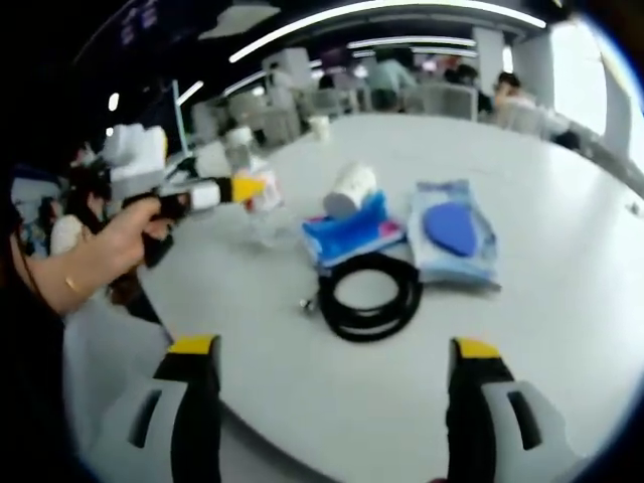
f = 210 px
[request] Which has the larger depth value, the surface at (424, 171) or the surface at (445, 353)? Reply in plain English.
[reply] Looks like the surface at (424, 171).
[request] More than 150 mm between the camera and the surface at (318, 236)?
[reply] yes
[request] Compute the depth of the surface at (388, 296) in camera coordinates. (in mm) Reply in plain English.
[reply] Somewhere near 220 mm.
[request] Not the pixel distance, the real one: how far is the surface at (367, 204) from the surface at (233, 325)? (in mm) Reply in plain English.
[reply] It comes to 233 mm.
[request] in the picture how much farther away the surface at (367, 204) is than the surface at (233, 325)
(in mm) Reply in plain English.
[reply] Around 52 mm, I think.
